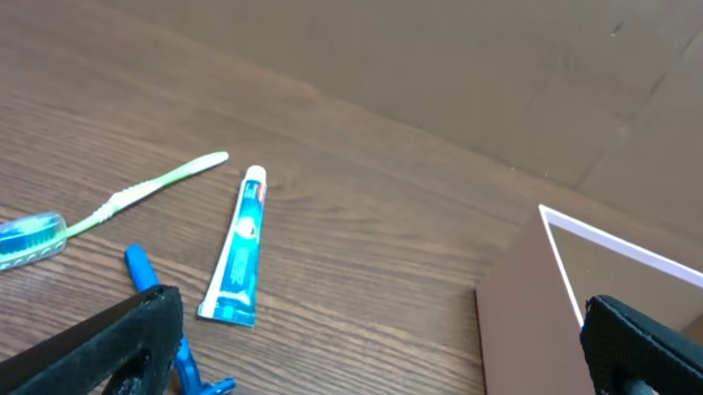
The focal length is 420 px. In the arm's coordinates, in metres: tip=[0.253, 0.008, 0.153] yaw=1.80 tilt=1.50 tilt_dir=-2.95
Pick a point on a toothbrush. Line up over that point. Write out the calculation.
Toothbrush: pixel (25, 239)
Going straight down, the gripper lands: below the picture
Offset right in the picture ~ -0.151 m
Offset up in the picture ~ 0.114 m
Picture right, in the arm's axes = (cos(yaw), sin(yaw)) = (cos(1.80), sin(1.80)) = (-0.227, 0.974)
Picture up, in the arm's axes = (-sin(yaw), cos(yaw)) = (-0.974, -0.227)
Move = offset right * picture right + offset up * picture up = -0.151 * (-0.227, 0.974) + 0.114 * (-0.974, -0.227) = (-0.077, -0.173) m
Goal = tip + move = (0.253, 0.008) + (-0.077, -0.173) = (0.176, -0.165) m
Length of the move = sqrt((-0.077)**2 + (-0.173)**2) = 0.189 m
Lined up before the move (within 0.02 m)? 0.189 >= 0.02, so no
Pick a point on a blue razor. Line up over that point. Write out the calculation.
Blue razor: pixel (143, 277)
Going straight down, the gripper lands: below the picture
Offset right in the picture ~ -0.086 m
Offset up in the picture ~ 0.115 m
Picture right, in the arm's axes = (cos(yaw), sin(yaw)) = (cos(1.80), sin(1.80)) = (-0.227, 0.974)
Picture up, in the arm's axes = (-sin(yaw), cos(yaw)) = (-0.974, -0.227)
Move = offset right * picture right + offset up * picture up = -0.086 * (-0.227, 0.974) + 0.115 * (-0.974, -0.227) = (-0.092, -0.110) m
Goal = tip + move = (0.253, 0.008) + (-0.092, -0.110) = (0.161, -0.102) m
Length of the move = sqrt((-0.092)**2 + (-0.110)**2) = 0.143 m
Lined up before the move (within 0.02 m)? 0.143 >= 0.02, so no
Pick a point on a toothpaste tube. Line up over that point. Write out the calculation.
Toothpaste tube: pixel (228, 305)
Going straight down, the gripper lands: below the picture
Offset right in the picture ~ -0.034 m
Offset up in the picture ~ 0.113 m
Picture right, in the arm's axes = (cos(yaw), sin(yaw)) = (cos(1.80), sin(1.80)) = (-0.227, 0.974)
Picture up, in the arm's axes = (-sin(yaw), cos(yaw)) = (-0.974, -0.227)
Move = offset right * picture right + offset up * picture up = -0.034 * (-0.227, 0.974) + 0.113 * (-0.974, -0.227) = (-0.102, -0.059) m
Goal = tip + move = (0.253, 0.008) + (-0.102, -0.059) = (0.151, -0.051) m
Length of the move = sqrt((-0.102)**2 + (-0.059)**2) = 0.118 m
Lined up before the move (within 0.02 m)? 0.118 >= 0.02, so no
